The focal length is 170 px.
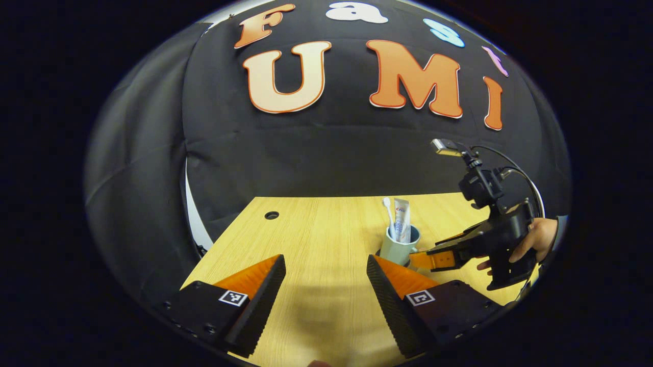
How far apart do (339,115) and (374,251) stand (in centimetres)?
51.1

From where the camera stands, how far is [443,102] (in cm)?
41.7

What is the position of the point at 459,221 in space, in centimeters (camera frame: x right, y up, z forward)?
(54.6, -16.9, 48.0)

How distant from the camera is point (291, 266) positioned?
0.367m

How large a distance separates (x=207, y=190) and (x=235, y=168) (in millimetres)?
171

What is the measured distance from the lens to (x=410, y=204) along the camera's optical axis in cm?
63.2

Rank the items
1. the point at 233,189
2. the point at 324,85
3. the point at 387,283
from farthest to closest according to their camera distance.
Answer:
the point at 233,189
the point at 324,85
the point at 387,283

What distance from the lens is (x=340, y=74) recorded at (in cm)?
42.4

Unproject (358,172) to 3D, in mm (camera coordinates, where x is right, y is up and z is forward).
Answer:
(132, 61, 641)

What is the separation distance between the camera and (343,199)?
71.6 cm

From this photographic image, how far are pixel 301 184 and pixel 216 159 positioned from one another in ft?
1.299

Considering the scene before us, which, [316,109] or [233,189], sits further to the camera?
[233,189]

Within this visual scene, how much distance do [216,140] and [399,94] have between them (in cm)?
73.1

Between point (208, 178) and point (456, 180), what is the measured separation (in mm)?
1161

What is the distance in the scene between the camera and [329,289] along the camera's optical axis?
0.977 feet

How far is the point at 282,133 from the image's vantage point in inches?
22.26

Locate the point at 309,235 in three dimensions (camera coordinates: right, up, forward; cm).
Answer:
(-5.2, -18.4, 49.2)

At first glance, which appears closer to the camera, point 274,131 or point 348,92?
point 348,92

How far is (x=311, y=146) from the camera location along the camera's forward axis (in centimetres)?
59.0

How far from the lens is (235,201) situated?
66.6 cm

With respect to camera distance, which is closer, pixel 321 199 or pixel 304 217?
pixel 304 217

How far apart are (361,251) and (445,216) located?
1.354 feet

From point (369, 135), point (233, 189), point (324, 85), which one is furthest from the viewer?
point (233, 189)
